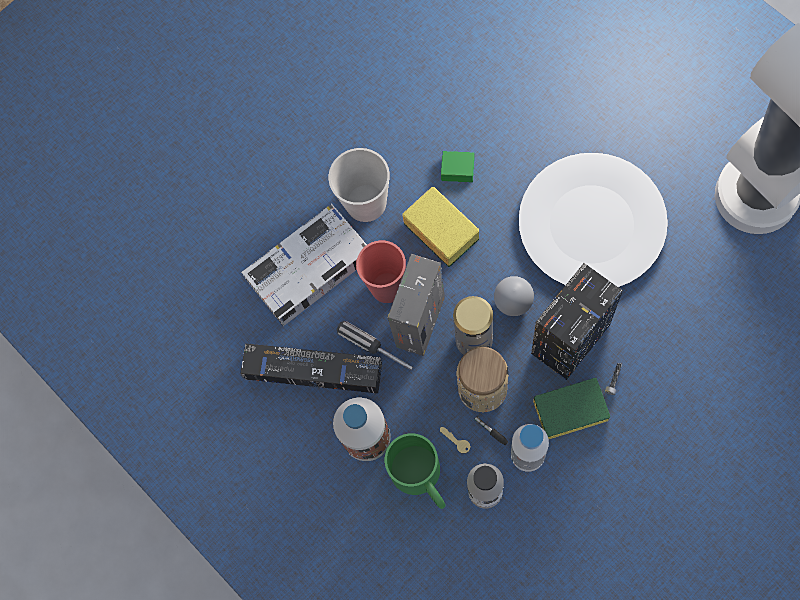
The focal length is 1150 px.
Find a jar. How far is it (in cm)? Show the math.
Position in the image: (482, 379)
Opposite edges: (457, 379), (507, 379)
Span in the image = 507 - 457 = 50 px
Actual span ~ 6.6 cm
Depth = focal length * actual span / span in the image = 1150 * 6.6 / 50 = 151.8 cm
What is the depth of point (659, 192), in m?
1.67
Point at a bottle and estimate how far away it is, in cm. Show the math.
Position in the image: (485, 485)
Opposite edges: (467, 486), (502, 486)
Span in the image = 502 - 467 = 35 px
Actual span ~ 4.5 cm
Depth = focal length * actual span / span in the image = 1150 * 4.5 / 35 = 147.9 cm
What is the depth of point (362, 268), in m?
1.60
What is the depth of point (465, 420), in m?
1.61
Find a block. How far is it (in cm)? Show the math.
Position in the image: (457, 166)
Opposite edges: (441, 166), (473, 166)
Span in the image = 473 - 441 = 32 px
Actual span ~ 4.7 cm
Depth = focal length * actual span / span in the image = 1150 * 4.7 / 32 = 168.9 cm
